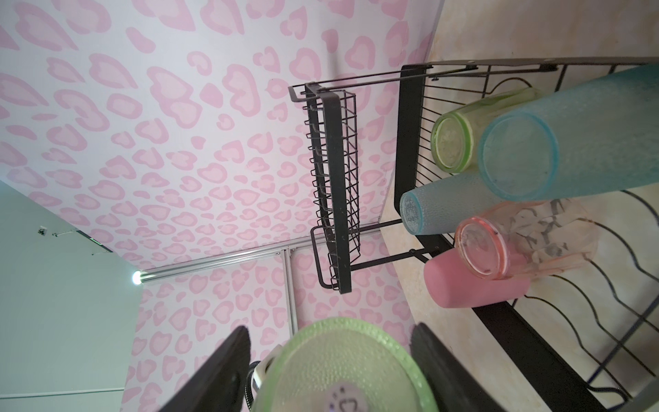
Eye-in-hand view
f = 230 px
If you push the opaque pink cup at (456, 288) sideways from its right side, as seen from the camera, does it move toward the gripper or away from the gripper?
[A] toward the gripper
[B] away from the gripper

[A]

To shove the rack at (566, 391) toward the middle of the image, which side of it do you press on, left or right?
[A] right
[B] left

[A]

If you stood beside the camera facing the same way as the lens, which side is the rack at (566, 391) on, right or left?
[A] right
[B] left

[A]

